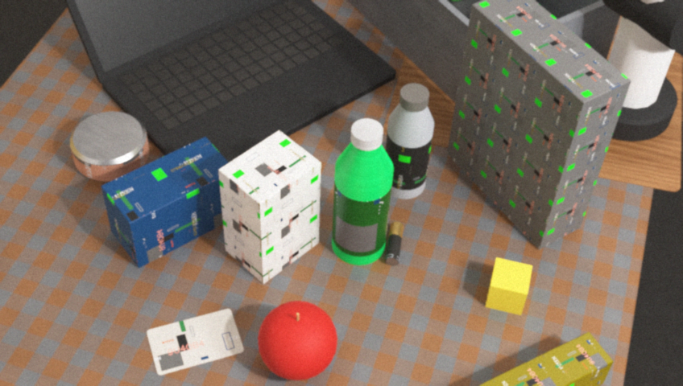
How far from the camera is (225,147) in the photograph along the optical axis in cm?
112.6

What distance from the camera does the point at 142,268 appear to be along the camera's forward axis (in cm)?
102.4

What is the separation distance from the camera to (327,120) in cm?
117.8

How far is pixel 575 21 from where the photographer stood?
1137 millimetres

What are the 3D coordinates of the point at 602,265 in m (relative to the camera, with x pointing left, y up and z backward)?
(-0.280, -0.078, -1.047)

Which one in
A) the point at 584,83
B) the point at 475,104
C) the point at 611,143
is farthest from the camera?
the point at 611,143

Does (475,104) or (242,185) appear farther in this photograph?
(475,104)

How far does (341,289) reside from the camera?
1.016 meters

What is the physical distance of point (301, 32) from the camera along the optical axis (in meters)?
1.264

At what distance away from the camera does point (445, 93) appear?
1214mm

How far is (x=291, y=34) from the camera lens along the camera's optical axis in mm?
1261

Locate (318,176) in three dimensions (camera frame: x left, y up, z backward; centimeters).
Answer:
(2.3, 1.6, -97.0)

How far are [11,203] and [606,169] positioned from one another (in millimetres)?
675

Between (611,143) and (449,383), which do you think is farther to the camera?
(611,143)

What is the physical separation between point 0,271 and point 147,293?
15.7 cm

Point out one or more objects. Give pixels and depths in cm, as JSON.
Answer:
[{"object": "bottle", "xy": [362, 195], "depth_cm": 95.2}]

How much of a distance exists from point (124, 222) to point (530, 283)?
1.391 feet

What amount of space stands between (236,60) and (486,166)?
353mm
